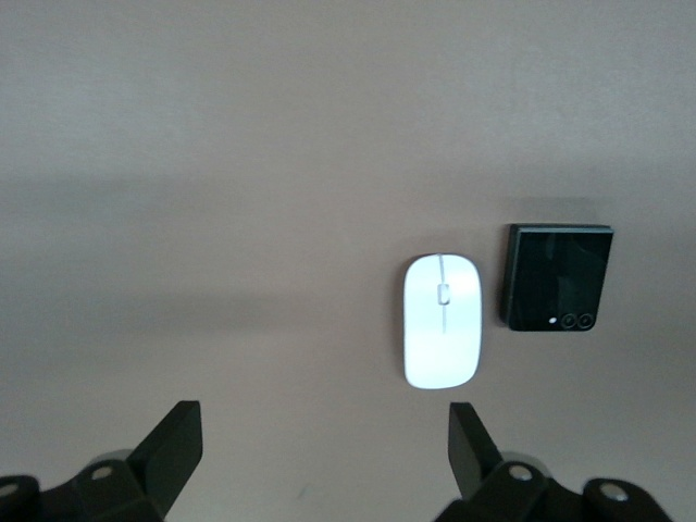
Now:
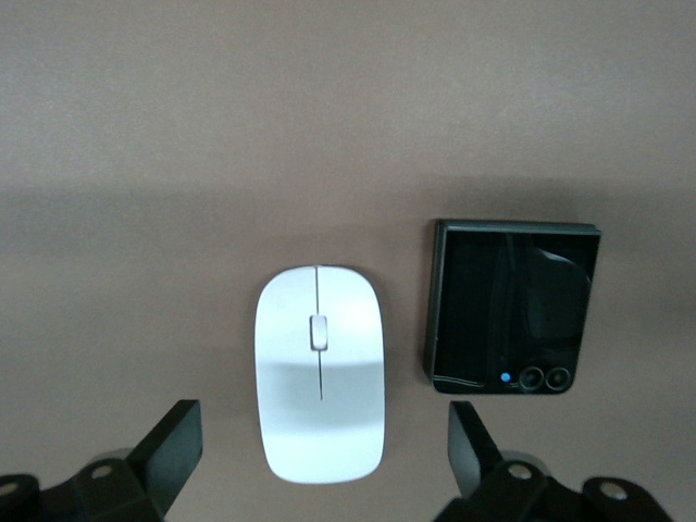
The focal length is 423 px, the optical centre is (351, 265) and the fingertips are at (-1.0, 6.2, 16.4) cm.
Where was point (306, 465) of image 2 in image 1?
[431, 374]
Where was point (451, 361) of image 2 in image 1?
[520, 311]
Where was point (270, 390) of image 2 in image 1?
[414, 325]
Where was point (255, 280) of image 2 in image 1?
[400, 262]
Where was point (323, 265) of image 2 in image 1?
[443, 254]
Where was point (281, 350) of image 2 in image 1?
[421, 304]
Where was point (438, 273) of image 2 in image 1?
[513, 258]
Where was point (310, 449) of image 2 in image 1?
[435, 363]
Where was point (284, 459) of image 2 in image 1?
[419, 370]
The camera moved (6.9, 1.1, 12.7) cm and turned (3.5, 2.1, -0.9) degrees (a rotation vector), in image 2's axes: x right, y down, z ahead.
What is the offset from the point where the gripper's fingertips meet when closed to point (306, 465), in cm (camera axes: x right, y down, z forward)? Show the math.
Same point in image 1: (431, 374)
Lens distortion: small
Without the rotation = (431, 374) rotated by (-3.5, -2.1, 0.9) degrees = (414, 402)
Disparity in x = 414 − 306 = 108 px
Pixels from centre = 414 − 351 = 63 px
Depth = (focal length × move right − pixels from centre × move ahead) ÷ disparity = (423 × 6.9 − 63 × 12.7) ÷ 108 = (2918.7 − 800.1) ÷ 108 = 2118.6 ÷ 108 = 19.6 cm
Right of the camera = (x − centre x) × depth ÷ focal length = (306 − 351) × 19.6 ÷ 423 = -2.1 cm
Down from the camera = (y − centre y) × depth ÷ focal length = (465 − 265) × 19.6 ÷ 423 = 9.3 cm
Offset = (right, down, depth) − fingertips = (-2.1, 9.3, 19.6) − (-1.0, 6.2, 16.4) = (-1.1, 3.1, 3.2) cm
Between the fingers? no
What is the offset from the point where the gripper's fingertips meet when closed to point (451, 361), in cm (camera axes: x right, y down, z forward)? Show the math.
Same point in image 1: (520, 311)
Lens distortion: small
Without the rotation = (520, 311) rotated by (-3.5, -2.1, 0.9) degrees = (503, 339)
Disparity in x = 503 − 451 = 52 px
Pixels from centre = 503 − 351 = 152 px
Depth = (focal length × move right − pixels from centre × move ahead) ÷ disparity = (423 × 6.9 − 152 × 12.7) ÷ 52 = (2918.7 − 1930.4) ÷ 52 = 988.3 ÷ 52 = 19.0 cm
Right of the camera = (x − centre x) × depth ÷ focal length = (451 − 351) × 19.0 ÷ 423 = 4.5 cm
Down from the camera = (y − centre y) × depth ÷ focal length = (361 − 265) × 19.0 ÷ 423 = 4.3 cm
Offset = (right, down, depth) − fingertips = (4.5, 4.3, 19.0) − (-1.0, 6.2, 16.4) = (5.5, -1.9, 2.6) cm
Between the fingers? no
